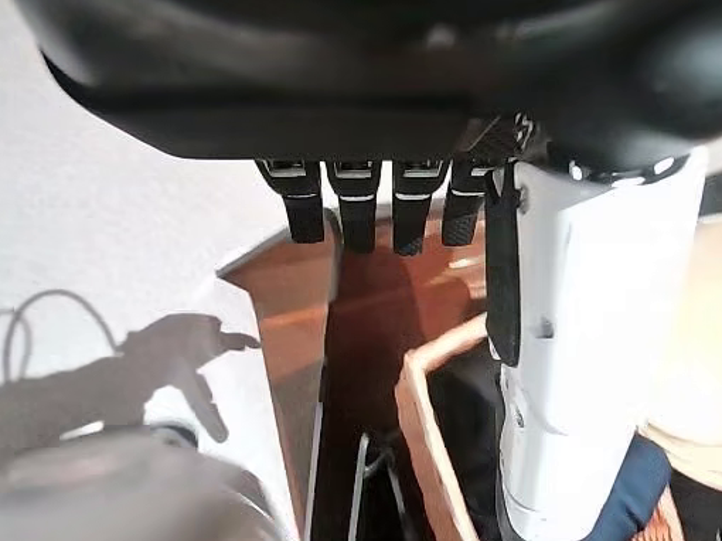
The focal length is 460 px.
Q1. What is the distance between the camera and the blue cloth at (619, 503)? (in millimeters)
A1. 375 millimeters

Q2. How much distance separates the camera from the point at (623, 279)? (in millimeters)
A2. 70 millimeters

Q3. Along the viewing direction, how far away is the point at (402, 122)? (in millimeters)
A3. 64 millimeters

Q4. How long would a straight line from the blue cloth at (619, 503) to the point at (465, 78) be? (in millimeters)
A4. 443 millimeters

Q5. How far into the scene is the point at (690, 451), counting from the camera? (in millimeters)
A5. 459 millimeters

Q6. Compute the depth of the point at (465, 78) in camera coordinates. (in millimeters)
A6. 55 millimeters

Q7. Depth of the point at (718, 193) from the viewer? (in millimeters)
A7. 508 millimeters

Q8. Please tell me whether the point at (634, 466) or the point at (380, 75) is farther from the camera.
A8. The point at (634, 466)

